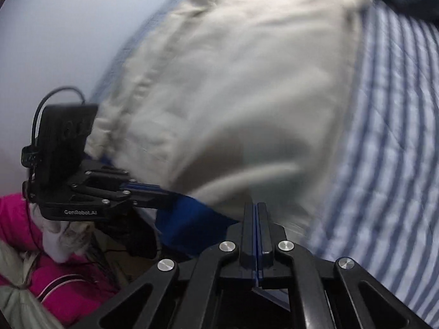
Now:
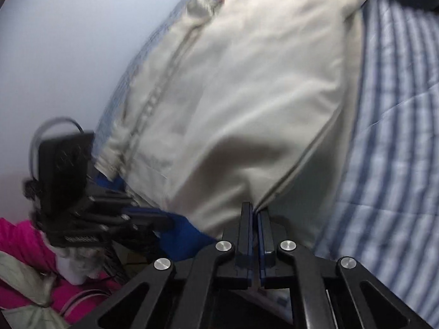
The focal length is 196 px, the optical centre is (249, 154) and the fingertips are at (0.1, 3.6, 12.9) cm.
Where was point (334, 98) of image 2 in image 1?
[332, 88]
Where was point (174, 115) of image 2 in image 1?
[170, 96]
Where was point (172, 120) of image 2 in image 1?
[168, 100]
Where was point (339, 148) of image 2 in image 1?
[335, 134]
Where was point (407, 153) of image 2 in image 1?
[398, 143]
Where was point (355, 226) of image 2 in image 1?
[350, 207]
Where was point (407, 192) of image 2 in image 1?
[397, 178]
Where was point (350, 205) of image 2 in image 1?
[344, 186]
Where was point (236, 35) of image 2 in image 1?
[238, 23]
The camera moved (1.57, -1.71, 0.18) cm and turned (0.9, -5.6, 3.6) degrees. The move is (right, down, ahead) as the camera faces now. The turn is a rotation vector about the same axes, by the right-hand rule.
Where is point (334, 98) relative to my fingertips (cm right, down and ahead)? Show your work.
Match in image 1: (332, 88)
Lens distortion: too large to triangulate
Depth ≈ 12.9 cm
Right of the camera ≈ 6.2 cm
Down from the camera ≈ -4.1 cm
From the fingertips = (right, down, depth) - fingertips = (6.2, -4.1, 12.9) - (0.1, 3.6, 12.9) = (6.1, -7.7, 0.0) cm
Would the fingertips close on that exact spot? no
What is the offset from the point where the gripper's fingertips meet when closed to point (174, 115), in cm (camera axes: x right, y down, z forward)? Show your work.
Match in image 1: (170, 96)
Lens distortion: too large to triangulate
Depth ≈ 27.3 cm
Right of the camera ≈ -11.1 cm
Down from the camera ≈ -5.7 cm
From the fingertips = (right, down, depth) - fingertips = (-11.1, -5.7, 27.3) - (0.1, 3.6, 12.9) = (-11.2, -9.3, 14.4) cm
Would the fingertips close on that exact spot? no
